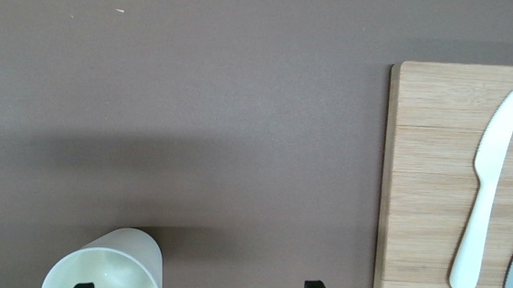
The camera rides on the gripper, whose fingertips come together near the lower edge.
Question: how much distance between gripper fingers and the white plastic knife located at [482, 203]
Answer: Roughly 25.9 cm.

